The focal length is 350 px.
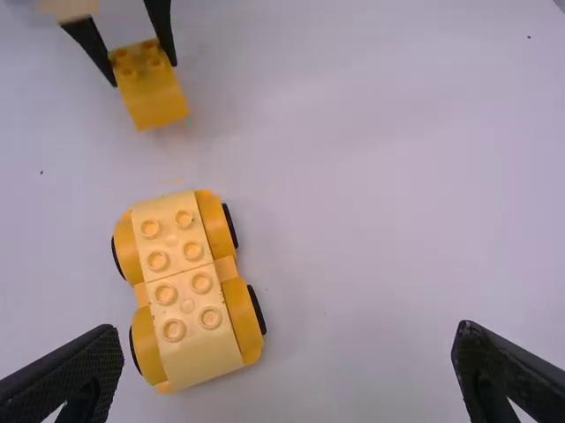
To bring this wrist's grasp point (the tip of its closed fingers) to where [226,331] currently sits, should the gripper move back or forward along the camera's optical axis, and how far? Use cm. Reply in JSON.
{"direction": "forward", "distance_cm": 5.4}

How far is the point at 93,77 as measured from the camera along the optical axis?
0.787ft

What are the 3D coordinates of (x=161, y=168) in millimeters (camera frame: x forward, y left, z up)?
(218, 77, 30)

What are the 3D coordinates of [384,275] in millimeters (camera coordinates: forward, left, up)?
(203, -59, -35)

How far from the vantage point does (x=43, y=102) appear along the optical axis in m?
0.23

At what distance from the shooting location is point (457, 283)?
205 mm

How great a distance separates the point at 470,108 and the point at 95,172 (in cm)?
26.6

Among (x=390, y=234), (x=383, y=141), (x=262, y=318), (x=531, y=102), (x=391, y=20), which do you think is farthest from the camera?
(x=391, y=20)

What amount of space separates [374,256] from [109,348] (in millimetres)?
155

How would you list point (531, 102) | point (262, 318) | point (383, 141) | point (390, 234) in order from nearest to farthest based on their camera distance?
1. point (262, 318)
2. point (390, 234)
3. point (383, 141)
4. point (531, 102)

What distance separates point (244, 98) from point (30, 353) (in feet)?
0.64

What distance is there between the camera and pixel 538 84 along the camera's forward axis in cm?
27.3

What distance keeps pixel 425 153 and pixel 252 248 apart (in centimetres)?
13.6

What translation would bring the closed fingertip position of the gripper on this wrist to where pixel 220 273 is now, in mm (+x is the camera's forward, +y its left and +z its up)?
(77, 32, 6)

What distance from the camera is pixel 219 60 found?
0.25 m

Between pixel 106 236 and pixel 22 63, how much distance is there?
0.489 feet

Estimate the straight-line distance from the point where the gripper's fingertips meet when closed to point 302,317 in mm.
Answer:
99

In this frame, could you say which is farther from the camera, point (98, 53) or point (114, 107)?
point (114, 107)

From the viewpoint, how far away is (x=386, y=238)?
0.21 meters

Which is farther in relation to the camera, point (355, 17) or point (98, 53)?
point (355, 17)

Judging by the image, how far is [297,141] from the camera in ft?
0.77

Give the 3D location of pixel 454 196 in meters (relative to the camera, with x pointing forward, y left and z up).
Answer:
(0.227, -0.112, 0.012)

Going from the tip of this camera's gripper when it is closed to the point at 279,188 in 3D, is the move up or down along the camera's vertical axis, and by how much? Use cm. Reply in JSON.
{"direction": "up", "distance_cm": 5.2}

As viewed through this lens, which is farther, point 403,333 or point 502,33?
point 502,33

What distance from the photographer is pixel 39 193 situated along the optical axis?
0.673 feet

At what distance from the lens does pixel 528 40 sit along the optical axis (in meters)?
0.29

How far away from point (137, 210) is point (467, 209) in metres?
0.20
